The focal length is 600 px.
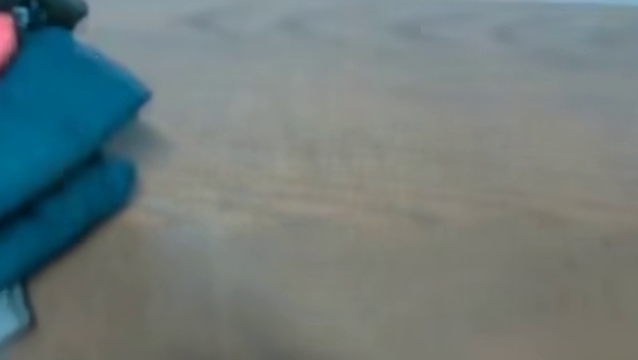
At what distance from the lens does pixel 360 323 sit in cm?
33.4

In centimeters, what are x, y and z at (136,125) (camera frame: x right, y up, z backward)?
(-13.3, 3.9, -43.9)

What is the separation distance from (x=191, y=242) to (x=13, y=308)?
0.105 meters

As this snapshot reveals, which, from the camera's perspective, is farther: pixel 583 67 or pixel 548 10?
pixel 548 10

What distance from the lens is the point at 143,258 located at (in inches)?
13.85

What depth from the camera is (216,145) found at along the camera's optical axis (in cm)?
43.2

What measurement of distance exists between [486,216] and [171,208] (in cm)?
20.8

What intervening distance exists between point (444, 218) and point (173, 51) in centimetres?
27.1

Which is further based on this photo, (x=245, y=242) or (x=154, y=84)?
(x=154, y=84)

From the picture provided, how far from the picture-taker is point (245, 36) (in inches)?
21.35

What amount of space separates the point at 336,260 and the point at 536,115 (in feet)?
0.770

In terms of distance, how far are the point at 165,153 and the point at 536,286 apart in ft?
0.851

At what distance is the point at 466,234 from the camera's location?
391 mm

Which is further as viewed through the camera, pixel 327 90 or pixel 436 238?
pixel 327 90

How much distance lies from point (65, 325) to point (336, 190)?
189 millimetres

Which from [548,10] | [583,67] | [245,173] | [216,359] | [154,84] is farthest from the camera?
[548,10]

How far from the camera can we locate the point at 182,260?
0.353 metres

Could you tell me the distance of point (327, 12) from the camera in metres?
0.587

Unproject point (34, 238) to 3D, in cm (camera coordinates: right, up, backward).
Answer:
(-14.9, -3.1, -31.1)

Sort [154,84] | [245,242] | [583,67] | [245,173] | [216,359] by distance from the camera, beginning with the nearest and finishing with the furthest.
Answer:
[216,359] < [245,242] < [245,173] < [154,84] < [583,67]

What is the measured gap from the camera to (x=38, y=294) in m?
0.327

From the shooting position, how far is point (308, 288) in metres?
0.348

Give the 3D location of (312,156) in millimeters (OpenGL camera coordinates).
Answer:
(-5, 16, -433)
